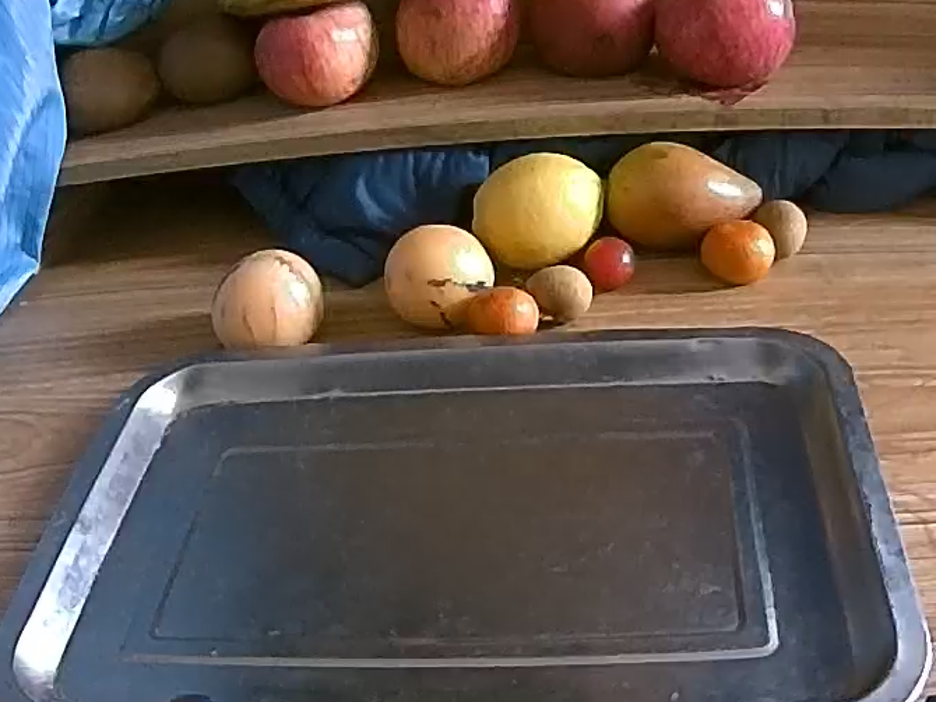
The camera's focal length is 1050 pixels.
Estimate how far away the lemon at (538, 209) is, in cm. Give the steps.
Physical span: about 5.5 cm
Edge pixels: (497, 168), (579, 250)
Apparent span = sqrt((579 - 497)^2 + (250 - 168)^2) = 116 px
Distance = focal length * physical span / apparent span = 1050 * 5.5 / 116 = 49.8 cm
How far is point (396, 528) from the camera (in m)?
0.366
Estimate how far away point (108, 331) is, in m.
0.492
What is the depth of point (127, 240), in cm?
57.0
